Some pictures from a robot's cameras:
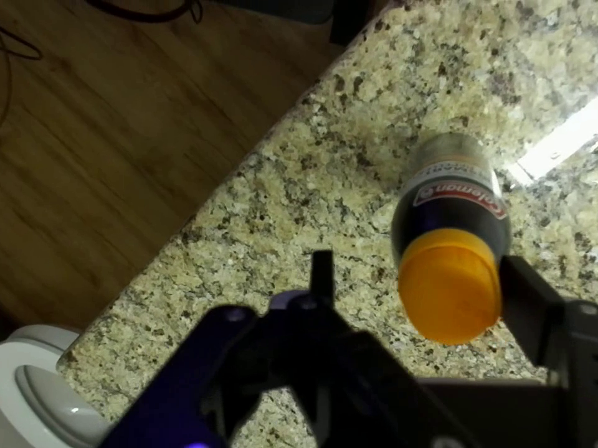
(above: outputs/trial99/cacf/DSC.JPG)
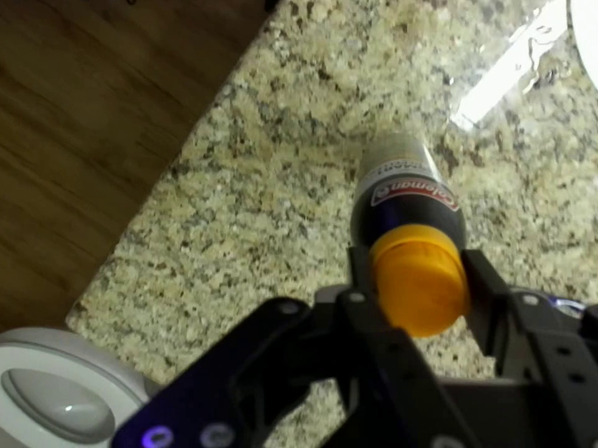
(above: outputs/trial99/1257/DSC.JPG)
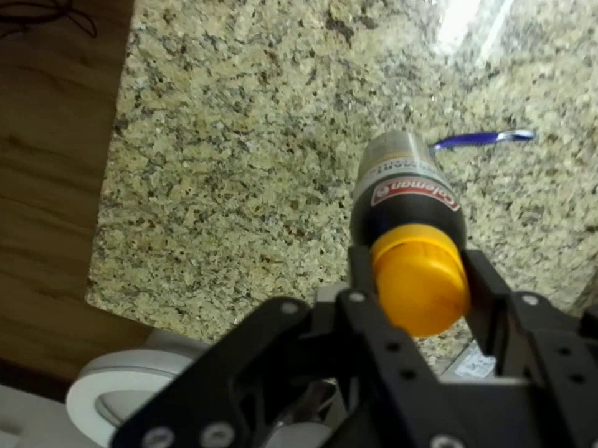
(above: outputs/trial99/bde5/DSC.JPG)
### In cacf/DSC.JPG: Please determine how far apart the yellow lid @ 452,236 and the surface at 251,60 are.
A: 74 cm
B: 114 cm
B: 114 cm

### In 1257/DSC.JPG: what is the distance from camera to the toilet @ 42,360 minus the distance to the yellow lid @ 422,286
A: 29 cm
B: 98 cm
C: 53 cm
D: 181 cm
B: 98 cm

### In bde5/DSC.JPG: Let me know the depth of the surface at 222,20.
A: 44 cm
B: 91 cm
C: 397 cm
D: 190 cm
A: 44 cm

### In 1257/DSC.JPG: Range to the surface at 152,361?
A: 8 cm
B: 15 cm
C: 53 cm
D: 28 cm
C: 53 cm

